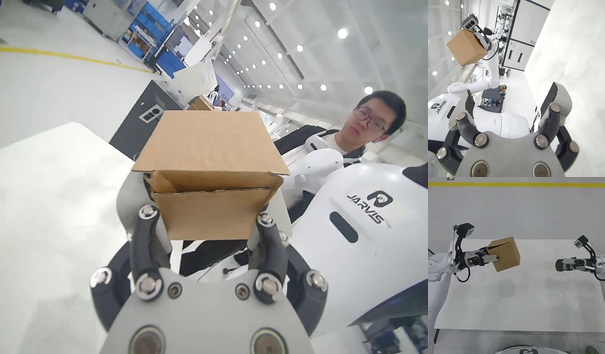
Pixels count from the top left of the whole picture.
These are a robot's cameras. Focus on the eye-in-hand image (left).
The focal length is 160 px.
- Say which is more distant from the camera: the point at x=135, y=200 or the point at x=68, y=117.
- The point at x=68, y=117.
- Camera-wise, the carton located at x=210, y=147 or the point at x=157, y=21, which is closer?
- The carton located at x=210, y=147.
- depth of the point at x=227, y=49 relative to the point at x=278, y=277, how much more
Answer in cm.
- 649.1 cm.
- What's the depth to the point at x=45, y=64 (cm)?
- 167.1 cm.
- What distance is there between the carton located at x=210, y=147 and the point at x=68, y=117 (cm)?
- 205.6 cm.
- Estimate how far from the lens the point at x=348, y=226 is. Answer in cm.
- 28.0 cm.
